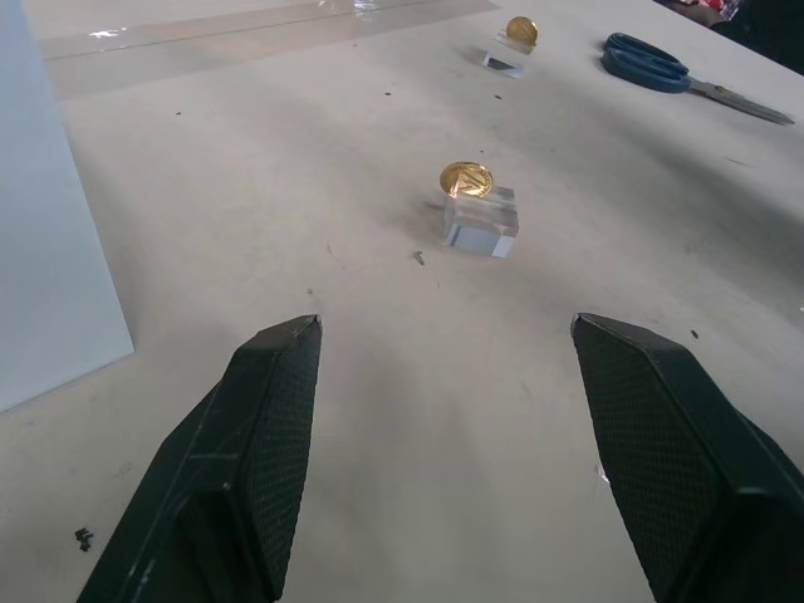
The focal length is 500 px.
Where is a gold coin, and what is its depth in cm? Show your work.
Location: (465, 176)
Edges: (440, 179), (493, 179)
Size in pixels = 493 − 440 = 53 px
True size ≈ 2.4 cm
Depth = focal length × true size ÷ size in pixels = 500 × 2.4 ÷ 53 = 22.6 cm
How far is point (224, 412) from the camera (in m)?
0.067
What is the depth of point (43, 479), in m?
0.126
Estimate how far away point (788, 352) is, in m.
0.233
